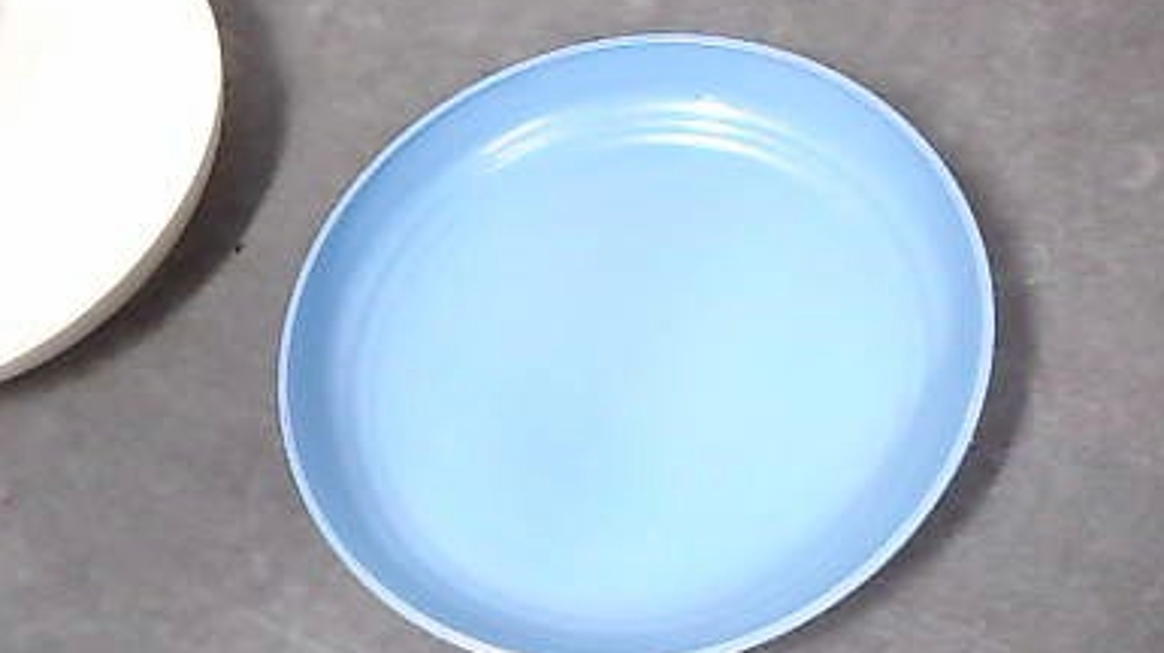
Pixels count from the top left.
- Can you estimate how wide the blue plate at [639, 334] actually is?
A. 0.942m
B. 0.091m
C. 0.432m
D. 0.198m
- D
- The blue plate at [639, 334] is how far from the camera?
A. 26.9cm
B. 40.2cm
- B
